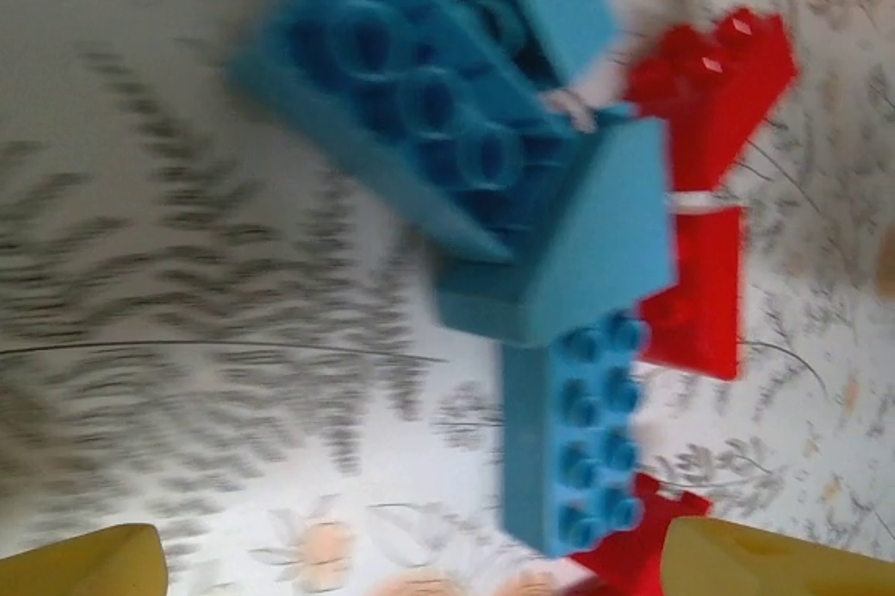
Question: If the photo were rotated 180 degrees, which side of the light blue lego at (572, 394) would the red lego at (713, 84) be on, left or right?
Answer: left

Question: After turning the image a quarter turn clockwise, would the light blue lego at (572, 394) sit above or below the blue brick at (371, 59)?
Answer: below

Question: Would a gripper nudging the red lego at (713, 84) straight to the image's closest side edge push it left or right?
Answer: right

